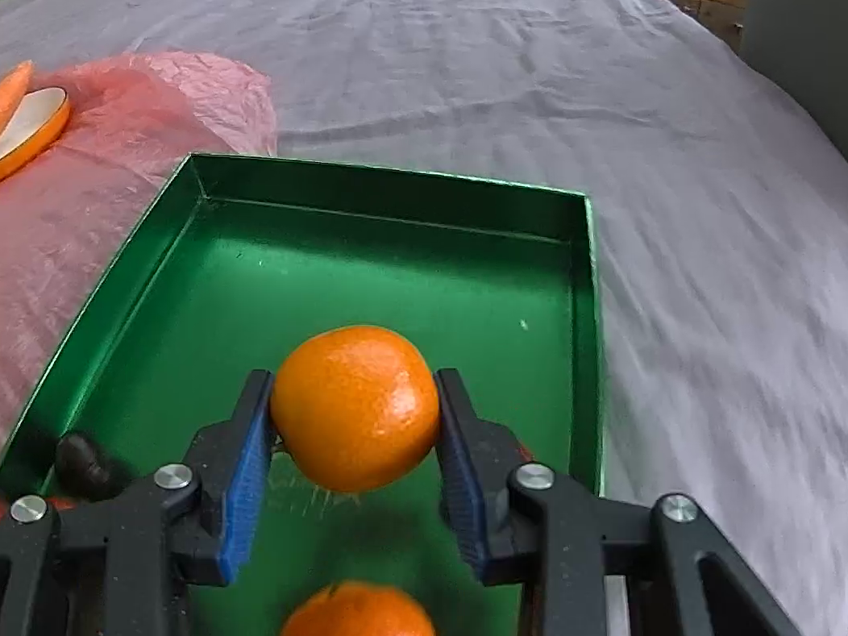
Which is the more faraway one, the green tray seen at (252, 256) or the orange seen at (355, 398)?
Answer:
The green tray
gripper aperture needed for the orange seen at (355, 398)?
Answer:
1.4 in
